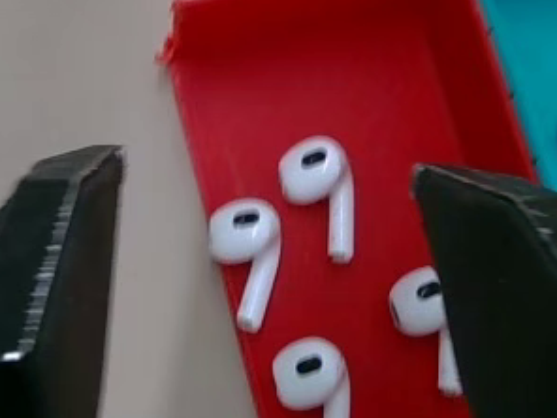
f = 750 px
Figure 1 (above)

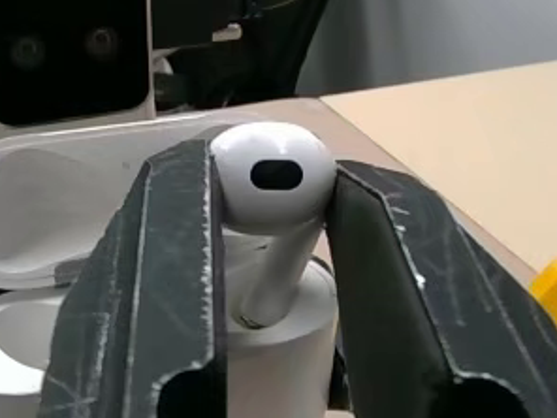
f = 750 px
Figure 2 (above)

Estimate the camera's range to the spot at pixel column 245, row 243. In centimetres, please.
Roughly 11.1 centimeters.
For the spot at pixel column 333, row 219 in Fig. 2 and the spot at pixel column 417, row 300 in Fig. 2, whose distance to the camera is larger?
The spot at pixel column 333, row 219 in Fig. 2.
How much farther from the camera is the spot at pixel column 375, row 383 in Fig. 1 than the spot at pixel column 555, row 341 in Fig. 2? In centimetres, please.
12.1 centimeters.
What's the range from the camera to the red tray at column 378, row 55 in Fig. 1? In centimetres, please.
Roughly 20.1 centimeters.
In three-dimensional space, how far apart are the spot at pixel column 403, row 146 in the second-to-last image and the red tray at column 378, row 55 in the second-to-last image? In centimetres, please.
Roughly 2.5 centimeters.
